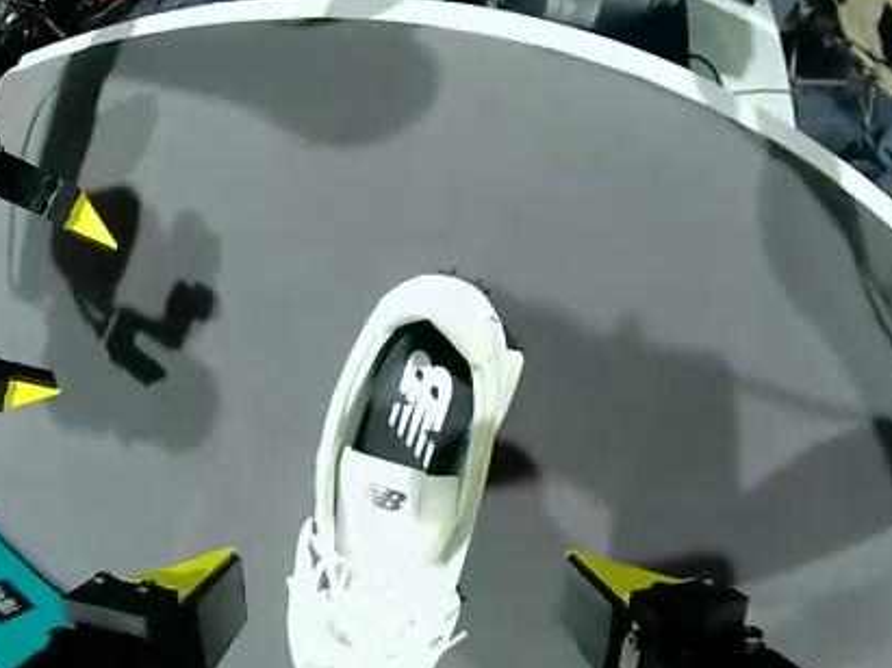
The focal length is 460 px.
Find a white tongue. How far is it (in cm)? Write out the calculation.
Location: (398, 512)
Endpoints: (339, 499), (452, 522)
Size in the image = sqrt((452 - 339)^2 + (522 - 499)^2) = 115 px
Physical size ≈ 5.3 cm
Depth = focal length * physical size / size in the image = 460 * 5.3 / 115 = 21.2 cm
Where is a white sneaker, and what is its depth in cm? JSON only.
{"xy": [422, 395], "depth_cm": 25.1}
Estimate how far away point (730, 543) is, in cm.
27.3
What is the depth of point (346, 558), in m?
0.212
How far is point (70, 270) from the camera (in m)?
0.330
